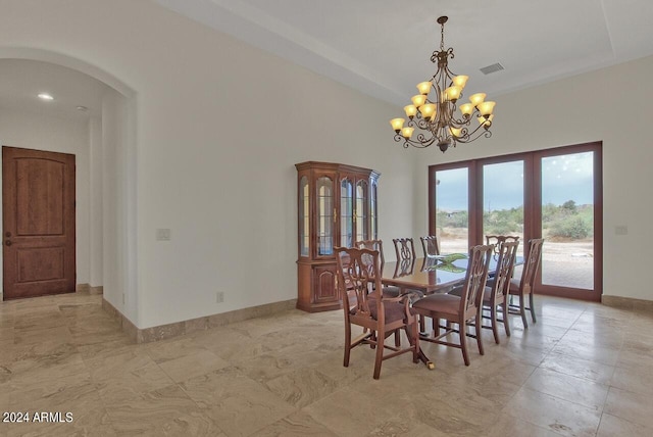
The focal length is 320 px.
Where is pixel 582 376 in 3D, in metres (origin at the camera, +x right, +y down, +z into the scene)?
(2.00, 1.23, 2.53)

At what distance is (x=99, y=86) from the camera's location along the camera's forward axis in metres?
4.30

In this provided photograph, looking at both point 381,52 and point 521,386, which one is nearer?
point 521,386

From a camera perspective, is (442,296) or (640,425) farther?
(442,296)

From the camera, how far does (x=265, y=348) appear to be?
3.13 m

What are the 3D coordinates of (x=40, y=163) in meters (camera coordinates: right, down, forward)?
(-4.76, -0.91, 5.39)

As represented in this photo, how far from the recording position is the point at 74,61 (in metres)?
2.92

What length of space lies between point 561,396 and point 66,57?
478cm

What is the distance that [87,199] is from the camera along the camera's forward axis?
19.1 feet

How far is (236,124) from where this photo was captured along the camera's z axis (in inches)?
158

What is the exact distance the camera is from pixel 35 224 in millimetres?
5320

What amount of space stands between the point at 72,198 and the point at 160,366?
4.53 meters

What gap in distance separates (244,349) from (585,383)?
2.81m

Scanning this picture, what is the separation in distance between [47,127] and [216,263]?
427cm

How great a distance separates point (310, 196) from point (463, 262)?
2100 mm

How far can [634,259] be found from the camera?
4.55 meters

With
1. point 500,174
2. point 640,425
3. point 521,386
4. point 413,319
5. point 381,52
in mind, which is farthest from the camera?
point 500,174

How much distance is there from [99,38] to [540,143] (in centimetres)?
610

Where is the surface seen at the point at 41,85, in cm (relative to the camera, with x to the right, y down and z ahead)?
(-374, -175, 425)

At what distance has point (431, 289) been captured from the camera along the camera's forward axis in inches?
98.1

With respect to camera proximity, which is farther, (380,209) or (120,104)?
(380,209)

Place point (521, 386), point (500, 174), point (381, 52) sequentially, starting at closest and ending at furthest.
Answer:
point (521, 386) → point (381, 52) → point (500, 174)

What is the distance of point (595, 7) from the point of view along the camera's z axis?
3582 mm
